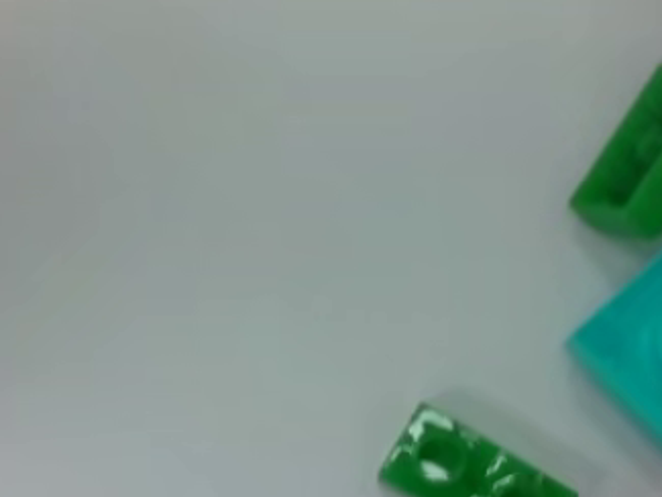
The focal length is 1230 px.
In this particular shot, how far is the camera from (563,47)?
23.7 centimetres

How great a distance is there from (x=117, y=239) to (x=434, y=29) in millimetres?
72

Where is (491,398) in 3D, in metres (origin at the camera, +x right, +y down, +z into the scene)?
(0.029, 0.027, 0.221)

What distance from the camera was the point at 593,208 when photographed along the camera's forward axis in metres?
0.22

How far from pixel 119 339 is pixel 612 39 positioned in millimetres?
107

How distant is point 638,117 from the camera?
0.23 meters

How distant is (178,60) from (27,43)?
29 millimetres

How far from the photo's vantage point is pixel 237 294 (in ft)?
0.74

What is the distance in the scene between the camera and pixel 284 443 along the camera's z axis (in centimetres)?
21.9

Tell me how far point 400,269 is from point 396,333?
1.2 cm

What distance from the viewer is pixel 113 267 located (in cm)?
22.7

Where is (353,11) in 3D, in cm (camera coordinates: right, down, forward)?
(0.4, -4.5, 23.9)

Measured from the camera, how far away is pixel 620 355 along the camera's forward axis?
0.697 ft

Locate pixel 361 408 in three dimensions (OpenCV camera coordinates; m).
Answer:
(0.006, 0.029, 0.220)

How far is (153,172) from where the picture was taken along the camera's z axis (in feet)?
0.76

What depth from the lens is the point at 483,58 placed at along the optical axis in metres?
0.24

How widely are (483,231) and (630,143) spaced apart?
0.03 meters
